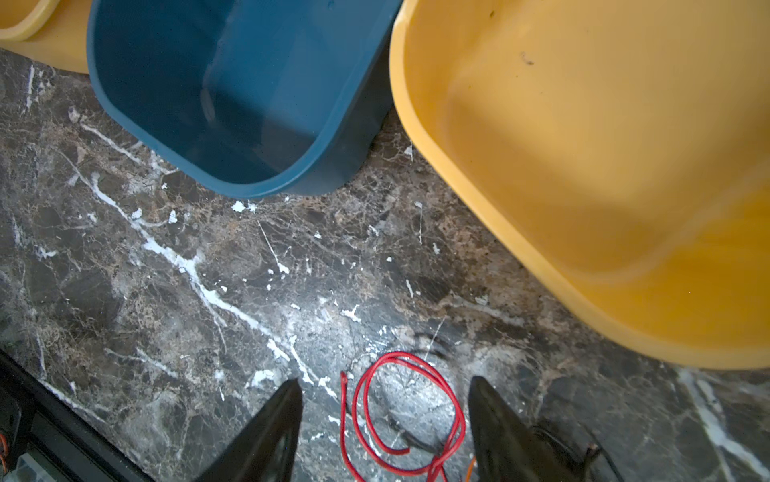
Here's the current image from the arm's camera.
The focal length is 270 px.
1. Should a person facing the camera turn left to look at the blue tray at <250, 87>? Answer in JSON.
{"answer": "no"}
2. Is the claim 'the blue tray at <250, 87> is not on the left side of the photo' correct? Answer in JSON.
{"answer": "no"}
